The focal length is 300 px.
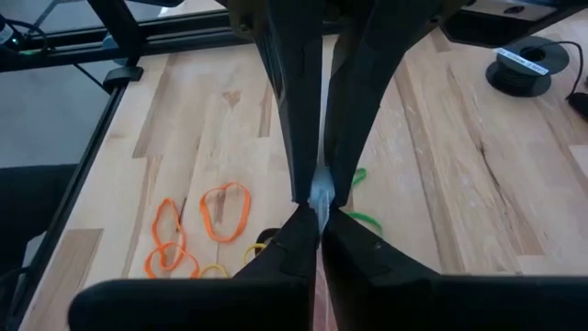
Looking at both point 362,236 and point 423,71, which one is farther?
point 423,71

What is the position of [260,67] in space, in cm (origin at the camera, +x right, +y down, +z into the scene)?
(-4.6, -14.0, 42.9)

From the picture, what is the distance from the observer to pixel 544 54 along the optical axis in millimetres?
324

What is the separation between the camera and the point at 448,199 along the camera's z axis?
28.5 centimetres

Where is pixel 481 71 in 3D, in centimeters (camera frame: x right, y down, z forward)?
(23.7, -11.7, 37.0)

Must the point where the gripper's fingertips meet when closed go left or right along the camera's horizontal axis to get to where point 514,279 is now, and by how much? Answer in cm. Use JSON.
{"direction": "right", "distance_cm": 1.8}

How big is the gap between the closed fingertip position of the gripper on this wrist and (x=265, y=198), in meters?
0.208

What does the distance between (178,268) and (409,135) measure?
0.909 feet

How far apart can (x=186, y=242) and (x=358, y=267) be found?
268 mm

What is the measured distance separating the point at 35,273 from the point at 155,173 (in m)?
0.150

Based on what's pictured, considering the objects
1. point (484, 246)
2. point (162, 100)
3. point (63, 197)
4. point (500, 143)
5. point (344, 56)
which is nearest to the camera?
point (344, 56)

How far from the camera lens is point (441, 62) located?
1.267 ft

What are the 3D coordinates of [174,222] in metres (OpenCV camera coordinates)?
(-0.124, 0.061, 0.312)

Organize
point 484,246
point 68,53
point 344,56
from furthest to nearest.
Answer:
point 68,53 → point 484,246 → point 344,56

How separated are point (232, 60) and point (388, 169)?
284mm

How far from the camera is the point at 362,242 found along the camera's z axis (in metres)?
0.074

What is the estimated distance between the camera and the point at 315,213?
0.095 metres

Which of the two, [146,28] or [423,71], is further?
[146,28]

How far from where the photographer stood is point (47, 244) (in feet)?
1.042

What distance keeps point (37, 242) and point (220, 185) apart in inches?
8.41

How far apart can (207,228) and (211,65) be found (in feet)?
0.852

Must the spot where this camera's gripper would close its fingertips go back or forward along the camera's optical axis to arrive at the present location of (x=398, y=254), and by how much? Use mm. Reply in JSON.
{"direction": "back", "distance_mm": 41}

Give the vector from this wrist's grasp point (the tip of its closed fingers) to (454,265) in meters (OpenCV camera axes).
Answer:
(0.128, 0.067, 0.144)

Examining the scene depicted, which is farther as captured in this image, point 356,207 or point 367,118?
point 356,207

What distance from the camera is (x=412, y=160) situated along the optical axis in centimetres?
31.5

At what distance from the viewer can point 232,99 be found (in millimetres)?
401

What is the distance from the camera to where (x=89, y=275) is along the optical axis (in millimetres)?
292
